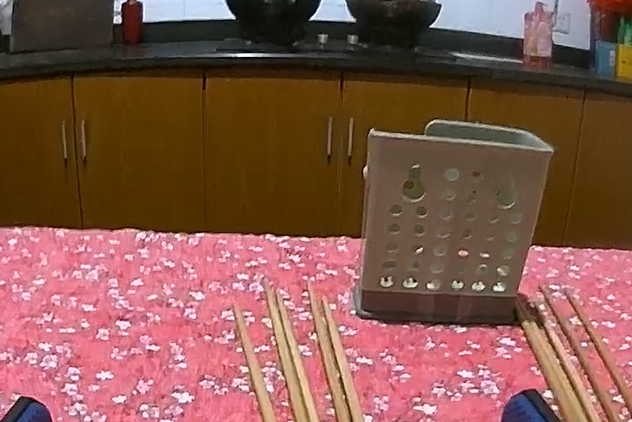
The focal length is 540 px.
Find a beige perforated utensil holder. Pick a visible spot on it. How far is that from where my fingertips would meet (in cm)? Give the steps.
Where the fingertips would meet: at (277, 384), depth ≈ 13.1 cm
Beige perforated utensil holder: at (452, 207), depth ≈ 36.5 cm
Forward = object depth − fingertip depth = 36.5 − 13.1 = 23.4 cm
Right of the fingertips ≈ 12.2 cm
Down from the fingertips ≈ -6.1 cm
Total distance = √(forward² + right² + down²) = √(23.4² + 12.2² + (-6.1)²) = 27.1 cm
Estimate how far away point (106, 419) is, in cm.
28.7
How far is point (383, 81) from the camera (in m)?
1.434
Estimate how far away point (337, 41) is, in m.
1.605
